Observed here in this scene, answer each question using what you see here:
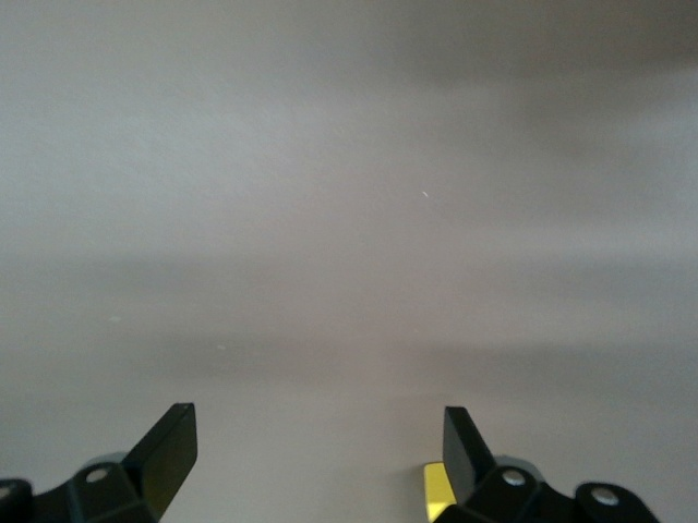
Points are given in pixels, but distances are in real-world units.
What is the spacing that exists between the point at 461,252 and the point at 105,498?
0.885ft

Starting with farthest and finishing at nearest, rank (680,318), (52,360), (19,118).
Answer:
(52,360) > (19,118) > (680,318)

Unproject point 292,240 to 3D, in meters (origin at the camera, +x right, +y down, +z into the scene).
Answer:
(-0.047, -0.018, 0.335)

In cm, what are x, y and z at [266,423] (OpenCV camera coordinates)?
(-7.4, 13.9, 36.5)

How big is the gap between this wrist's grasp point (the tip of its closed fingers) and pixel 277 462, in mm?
243

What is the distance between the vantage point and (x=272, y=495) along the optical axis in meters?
0.376

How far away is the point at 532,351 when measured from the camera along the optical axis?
0.324 m

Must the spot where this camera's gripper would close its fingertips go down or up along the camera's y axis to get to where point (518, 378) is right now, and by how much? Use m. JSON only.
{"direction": "down", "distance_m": 0.031}

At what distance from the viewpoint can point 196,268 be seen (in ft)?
1.147

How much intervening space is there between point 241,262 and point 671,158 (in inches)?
12.74

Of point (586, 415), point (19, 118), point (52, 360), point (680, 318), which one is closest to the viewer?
point (680, 318)

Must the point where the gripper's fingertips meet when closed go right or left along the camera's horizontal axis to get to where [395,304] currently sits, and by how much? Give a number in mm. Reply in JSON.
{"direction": "right", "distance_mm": 45}

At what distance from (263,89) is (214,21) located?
0.063 m

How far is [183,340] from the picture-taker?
36.2cm

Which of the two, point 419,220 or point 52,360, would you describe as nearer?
point 419,220

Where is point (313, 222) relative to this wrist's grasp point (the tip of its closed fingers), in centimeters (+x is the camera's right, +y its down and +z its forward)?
(-1.9, -9.1, 16.7)

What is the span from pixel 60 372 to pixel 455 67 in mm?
426

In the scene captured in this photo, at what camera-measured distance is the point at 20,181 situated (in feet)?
1.175

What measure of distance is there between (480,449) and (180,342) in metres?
0.307

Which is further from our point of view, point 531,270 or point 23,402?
point 23,402

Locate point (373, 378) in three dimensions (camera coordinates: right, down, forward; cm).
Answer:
(1.8, 9.4, 34.5)

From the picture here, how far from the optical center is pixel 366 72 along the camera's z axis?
0.307 meters

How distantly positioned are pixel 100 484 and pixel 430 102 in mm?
289

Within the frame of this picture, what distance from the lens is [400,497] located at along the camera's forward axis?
1.180 ft

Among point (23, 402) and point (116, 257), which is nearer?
point (116, 257)

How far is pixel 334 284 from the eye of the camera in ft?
1.103

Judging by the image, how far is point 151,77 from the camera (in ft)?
1.078
